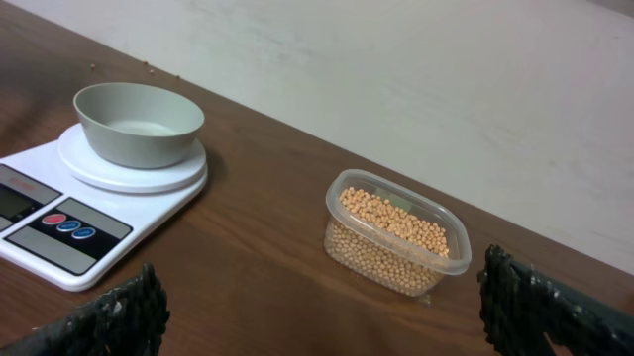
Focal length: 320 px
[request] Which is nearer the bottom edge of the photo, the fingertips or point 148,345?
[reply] Point 148,345 is closer to the bottom edge than the fingertips.
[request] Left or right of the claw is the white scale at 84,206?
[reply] Hmm, left.
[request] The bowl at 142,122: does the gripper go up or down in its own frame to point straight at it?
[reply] Move down.
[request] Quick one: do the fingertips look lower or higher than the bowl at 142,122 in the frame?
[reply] In the frame, the fingertips appear lower than the bowl at 142,122.
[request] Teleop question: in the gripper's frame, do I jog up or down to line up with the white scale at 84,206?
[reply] Go down.
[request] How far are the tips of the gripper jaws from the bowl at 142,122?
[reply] Around 36 cm to the bowl at 142,122.
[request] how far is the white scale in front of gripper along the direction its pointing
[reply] It's 17 cm.
